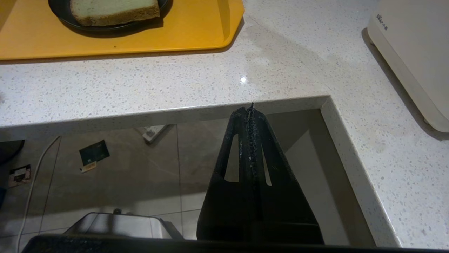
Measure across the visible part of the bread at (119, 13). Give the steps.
Physical size ≈ 12.9 cm
Edge pixels: (71, 13), (159, 13)
Size in pixels = 159 - 71 = 88 px
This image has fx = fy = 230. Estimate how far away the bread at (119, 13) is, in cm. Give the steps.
Distance from the camera = focal length × physical size / size in pixels = 230 × 12.9 / 88 = 33.7 cm
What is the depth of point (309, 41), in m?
0.387
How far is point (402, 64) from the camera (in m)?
0.324
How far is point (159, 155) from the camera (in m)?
1.094
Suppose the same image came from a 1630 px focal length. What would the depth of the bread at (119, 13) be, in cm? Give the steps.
Distance from the camera = focal length × physical size / size in pixels = 1630 × 12.9 / 88 = 238.9 cm
